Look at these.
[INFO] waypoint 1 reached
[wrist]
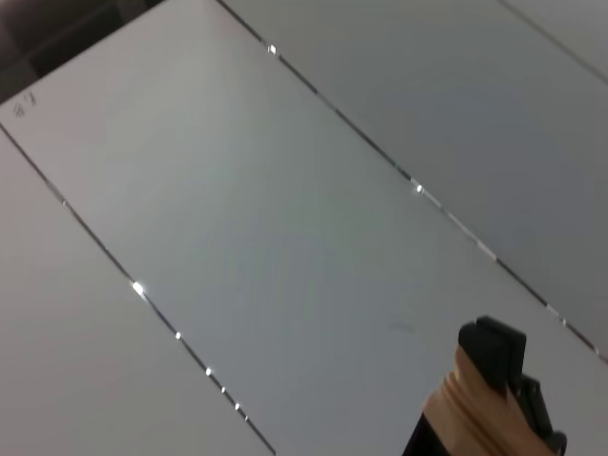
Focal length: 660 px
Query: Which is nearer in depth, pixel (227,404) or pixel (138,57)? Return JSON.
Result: {"value": "pixel (227,404)"}
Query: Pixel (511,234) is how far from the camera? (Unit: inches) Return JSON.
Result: {"value_in": 34.7}
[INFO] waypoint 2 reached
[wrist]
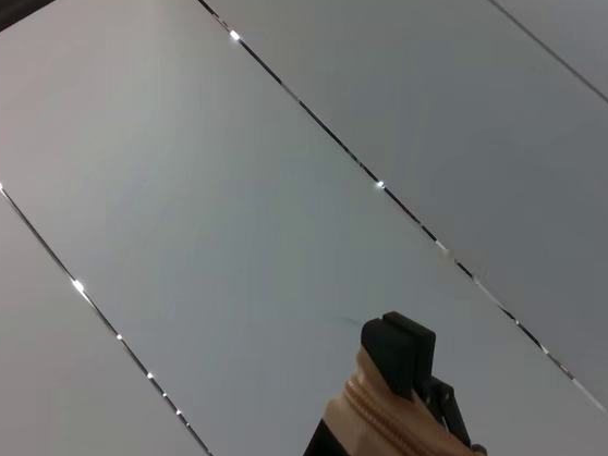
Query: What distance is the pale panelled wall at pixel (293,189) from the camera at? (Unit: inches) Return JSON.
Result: {"value_in": 36.6}
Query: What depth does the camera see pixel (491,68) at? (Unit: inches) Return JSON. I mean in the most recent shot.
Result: {"value_in": 33.8}
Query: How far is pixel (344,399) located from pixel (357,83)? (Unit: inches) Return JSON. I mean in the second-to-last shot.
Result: {"value_in": 17.8}
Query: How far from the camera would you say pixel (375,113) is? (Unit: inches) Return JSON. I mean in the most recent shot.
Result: {"value_in": 36.0}
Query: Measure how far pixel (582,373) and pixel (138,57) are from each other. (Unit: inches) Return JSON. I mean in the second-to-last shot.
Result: {"value_in": 32.2}
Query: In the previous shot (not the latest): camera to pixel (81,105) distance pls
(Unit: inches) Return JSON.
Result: {"value_in": 41.8}
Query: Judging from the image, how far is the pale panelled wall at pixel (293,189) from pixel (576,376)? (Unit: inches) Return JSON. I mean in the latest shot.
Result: {"value_in": 17.6}
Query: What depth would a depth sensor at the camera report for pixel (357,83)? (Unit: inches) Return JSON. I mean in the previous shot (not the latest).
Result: {"value_in": 38.2}
